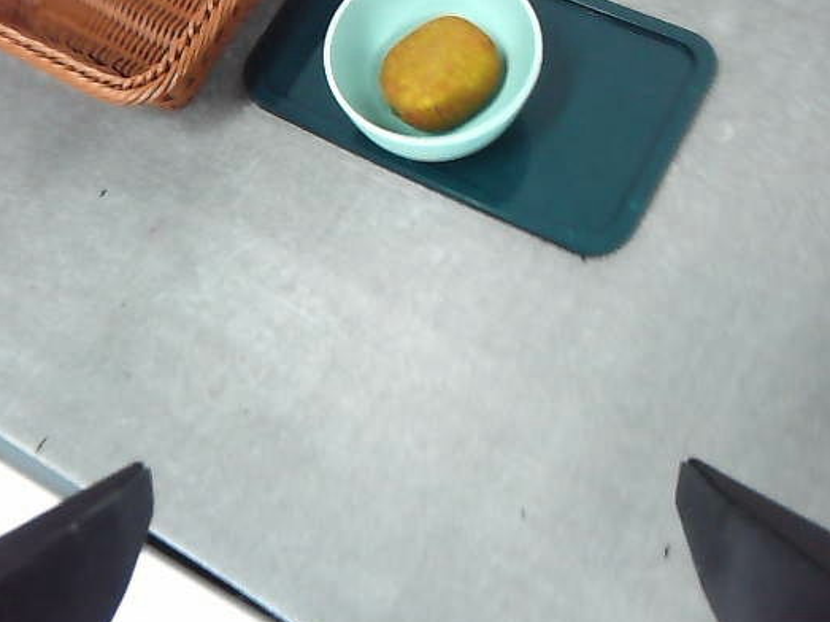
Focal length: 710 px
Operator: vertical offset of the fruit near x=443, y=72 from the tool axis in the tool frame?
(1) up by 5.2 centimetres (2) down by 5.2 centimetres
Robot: 1
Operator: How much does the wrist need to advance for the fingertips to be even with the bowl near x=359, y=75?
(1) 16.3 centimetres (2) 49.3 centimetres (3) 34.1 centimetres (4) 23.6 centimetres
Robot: 3
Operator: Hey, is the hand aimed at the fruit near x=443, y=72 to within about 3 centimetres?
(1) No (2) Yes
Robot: 1
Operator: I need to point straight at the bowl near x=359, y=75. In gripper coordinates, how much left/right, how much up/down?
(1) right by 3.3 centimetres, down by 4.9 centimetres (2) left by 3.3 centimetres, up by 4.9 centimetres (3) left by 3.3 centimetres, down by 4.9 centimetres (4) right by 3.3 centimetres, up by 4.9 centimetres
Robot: 2
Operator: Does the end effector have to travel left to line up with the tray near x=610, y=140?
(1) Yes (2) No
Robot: 2
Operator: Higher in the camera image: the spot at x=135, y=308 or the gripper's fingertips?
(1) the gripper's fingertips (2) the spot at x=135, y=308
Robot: 2
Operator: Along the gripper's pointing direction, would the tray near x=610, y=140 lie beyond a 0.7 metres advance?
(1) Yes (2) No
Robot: 2
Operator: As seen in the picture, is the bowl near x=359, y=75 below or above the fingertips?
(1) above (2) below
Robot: 1
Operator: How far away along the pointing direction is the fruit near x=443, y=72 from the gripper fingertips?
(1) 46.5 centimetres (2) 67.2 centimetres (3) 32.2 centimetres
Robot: 3
